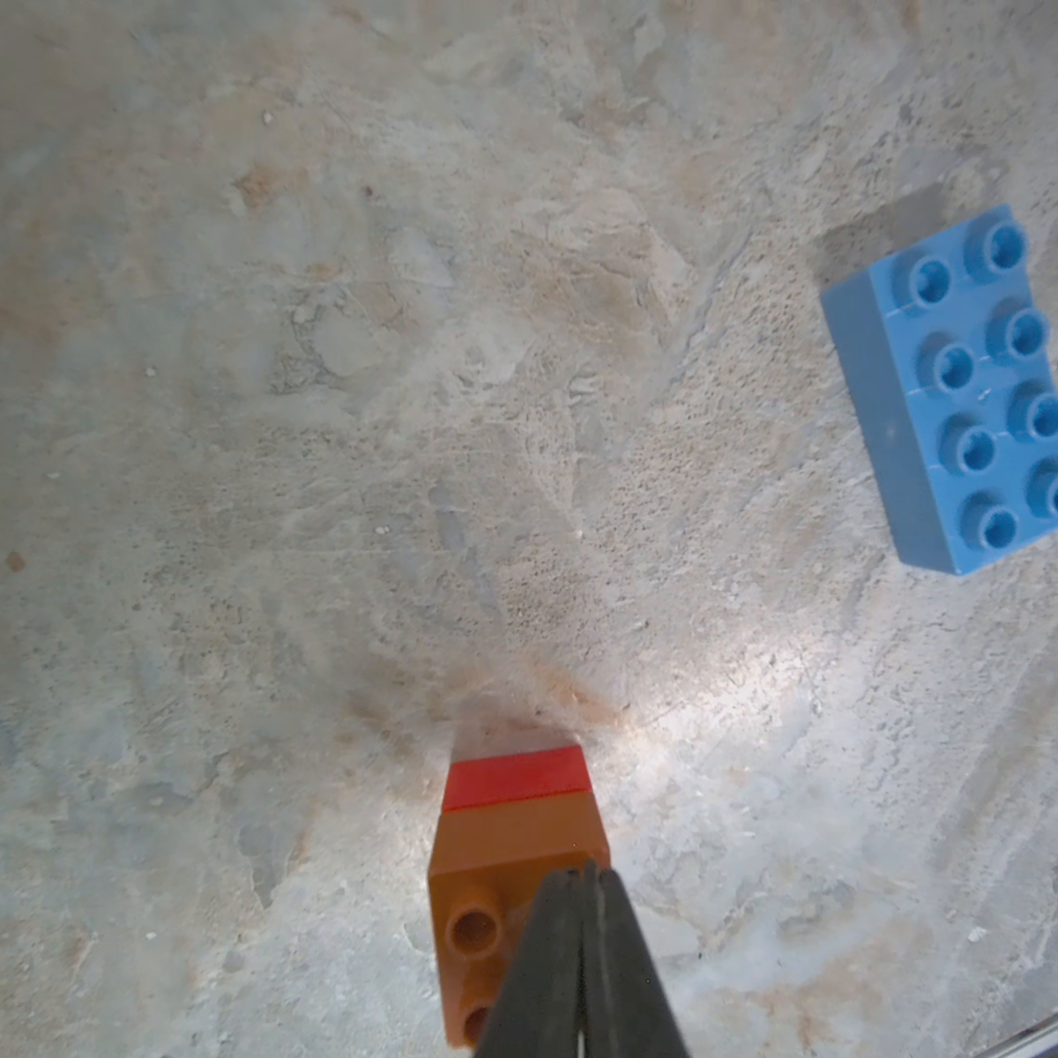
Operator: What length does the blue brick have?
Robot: About 5.9 cm, I think.
